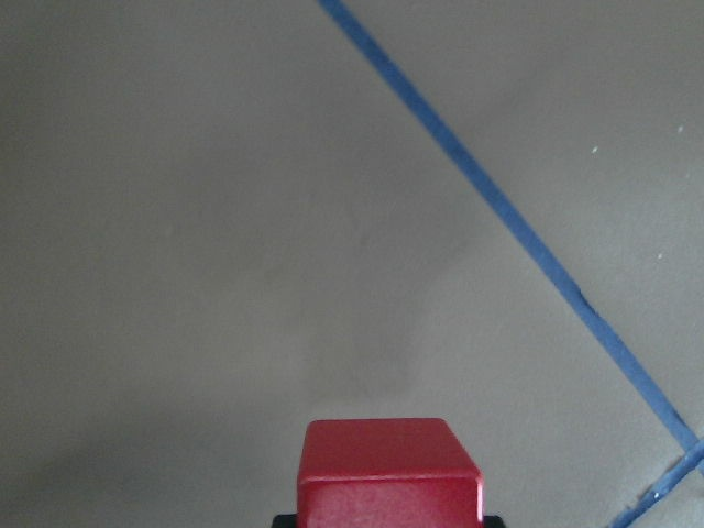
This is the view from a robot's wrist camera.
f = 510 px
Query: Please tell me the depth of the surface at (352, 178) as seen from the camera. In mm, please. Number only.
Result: 255
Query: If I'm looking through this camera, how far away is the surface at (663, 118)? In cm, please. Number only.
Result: 27
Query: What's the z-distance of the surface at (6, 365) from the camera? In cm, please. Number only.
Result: 23
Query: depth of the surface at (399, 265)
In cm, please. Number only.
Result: 26
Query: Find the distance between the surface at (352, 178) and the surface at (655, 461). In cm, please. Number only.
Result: 22
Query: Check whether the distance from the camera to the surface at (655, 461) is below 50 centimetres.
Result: Yes.
